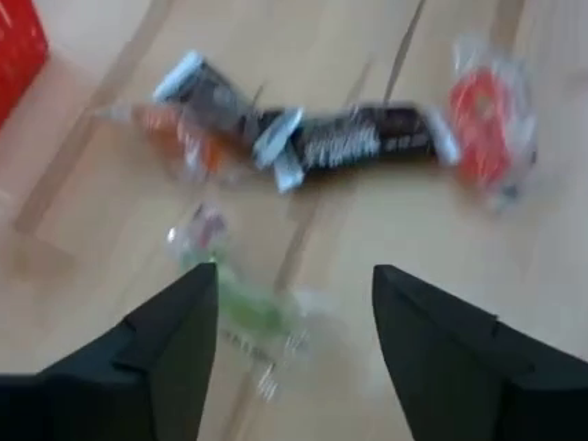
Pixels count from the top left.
From the camera's perspective, is 'to the right of the green twist-wrapped sweet at (251, 314)' a wrong description of where the red wrapped sweet at (489, 116) is?
[A] no
[B] yes
Answer:
[A] no
To pan the camera from the red wrapped sweet at (489, 116) toward the dark brown mini bar at (364, 132), which way should it not turn, right or left?
[A] left
[B] right
Answer:
[B] right
Trimming the image from the bottom edge upward, which of the red wrapped sweet at (489, 116) or the green twist-wrapped sweet at (251, 314) stays visible longer?
[A] the green twist-wrapped sweet
[B] the red wrapped sweet
Answer:
[B] the red wrapped sweet
Would the left-right distance between the green twist-wrapped sweet at (251, 314) and the dark brown mini bar at (364, 132) start shrinking if the green twist-wrapped sweet at (251, 314) rolled toward the right of the picture?
[A] no
[B] yes
Answer:
[B] yes
